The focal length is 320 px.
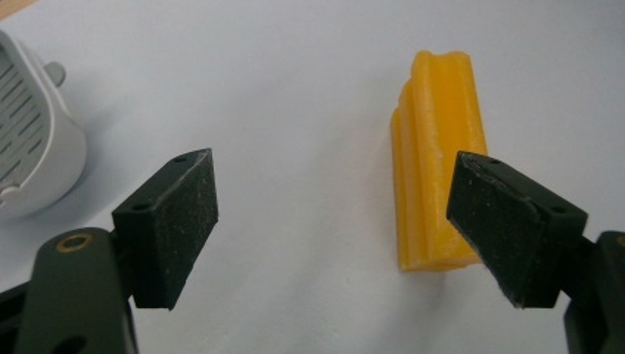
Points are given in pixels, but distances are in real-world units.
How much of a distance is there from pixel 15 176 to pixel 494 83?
12.90 inches

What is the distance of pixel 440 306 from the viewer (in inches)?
7.32

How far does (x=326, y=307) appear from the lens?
7.38 inches

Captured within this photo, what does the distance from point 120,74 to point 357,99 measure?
191 mm

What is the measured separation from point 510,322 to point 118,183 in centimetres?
26.3

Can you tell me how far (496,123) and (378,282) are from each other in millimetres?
143

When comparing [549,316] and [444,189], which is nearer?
[444,189]

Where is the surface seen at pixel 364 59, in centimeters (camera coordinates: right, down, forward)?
(4.1, -9.3, 25.3)

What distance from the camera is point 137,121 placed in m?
0.24

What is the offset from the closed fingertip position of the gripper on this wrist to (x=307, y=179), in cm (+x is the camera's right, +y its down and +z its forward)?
(-0.8, 0.6, 11.0)

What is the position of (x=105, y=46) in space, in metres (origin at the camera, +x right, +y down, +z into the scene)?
(-0.175, -0.110, 0.268)

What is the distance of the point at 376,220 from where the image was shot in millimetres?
206

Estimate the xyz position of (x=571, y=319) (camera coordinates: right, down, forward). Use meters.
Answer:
(0.055, 0.030, 0.068)

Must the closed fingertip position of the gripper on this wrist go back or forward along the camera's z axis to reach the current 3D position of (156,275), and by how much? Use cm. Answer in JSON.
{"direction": "back", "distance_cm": 3.5}

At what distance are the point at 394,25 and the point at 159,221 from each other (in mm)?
256

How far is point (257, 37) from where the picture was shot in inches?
10.43

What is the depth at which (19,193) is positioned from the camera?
6.77 inches

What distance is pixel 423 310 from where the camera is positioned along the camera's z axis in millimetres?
185

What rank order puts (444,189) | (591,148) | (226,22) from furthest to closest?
(226,22), (591,148), (444,189)

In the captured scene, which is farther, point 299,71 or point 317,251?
point 299,71

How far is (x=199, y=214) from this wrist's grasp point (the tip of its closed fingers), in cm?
4.3

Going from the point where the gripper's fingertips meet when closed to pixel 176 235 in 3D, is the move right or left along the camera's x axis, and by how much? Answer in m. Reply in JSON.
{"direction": "left", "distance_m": 0.038}

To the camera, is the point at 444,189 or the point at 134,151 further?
the point at 134,151

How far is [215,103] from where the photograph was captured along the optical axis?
243 mm

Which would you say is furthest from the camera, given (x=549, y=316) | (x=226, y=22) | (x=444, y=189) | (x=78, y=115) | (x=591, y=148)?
(x=226, y=22)

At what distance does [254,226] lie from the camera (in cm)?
20.7
